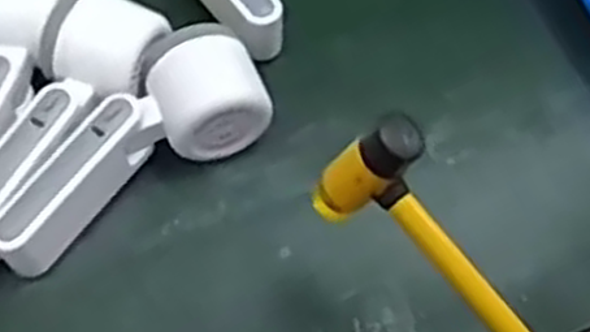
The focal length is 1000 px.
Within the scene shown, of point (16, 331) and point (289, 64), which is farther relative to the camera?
point (289, 64)

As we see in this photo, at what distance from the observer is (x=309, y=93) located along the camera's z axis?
1.966ft

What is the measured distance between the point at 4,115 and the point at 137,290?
0.392ft

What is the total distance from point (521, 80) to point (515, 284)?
13.1cm

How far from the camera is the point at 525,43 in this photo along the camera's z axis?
0.606 metres

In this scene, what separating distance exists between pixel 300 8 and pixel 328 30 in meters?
0.024

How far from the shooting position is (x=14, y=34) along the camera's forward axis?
0.555m

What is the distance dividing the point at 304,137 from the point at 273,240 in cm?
7.2

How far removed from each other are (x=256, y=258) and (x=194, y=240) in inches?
1.39

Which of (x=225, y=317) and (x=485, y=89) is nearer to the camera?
(x=225, y=317)

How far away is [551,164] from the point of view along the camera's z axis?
0.559m

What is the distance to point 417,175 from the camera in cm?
55.5

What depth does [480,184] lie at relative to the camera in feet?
1.821

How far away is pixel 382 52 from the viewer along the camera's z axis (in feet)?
1.999

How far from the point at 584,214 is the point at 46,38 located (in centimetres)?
31.0

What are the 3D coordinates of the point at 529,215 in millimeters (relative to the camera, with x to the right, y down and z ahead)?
(129, 27, 546)

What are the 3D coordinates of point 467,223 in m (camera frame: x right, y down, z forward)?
(0.094, 0.031, 0.541)

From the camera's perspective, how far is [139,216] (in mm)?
545

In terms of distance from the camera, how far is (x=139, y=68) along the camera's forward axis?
55.1 cm

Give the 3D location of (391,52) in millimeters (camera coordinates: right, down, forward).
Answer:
(59, -69, 610)

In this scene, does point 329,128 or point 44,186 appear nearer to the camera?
point 44,186
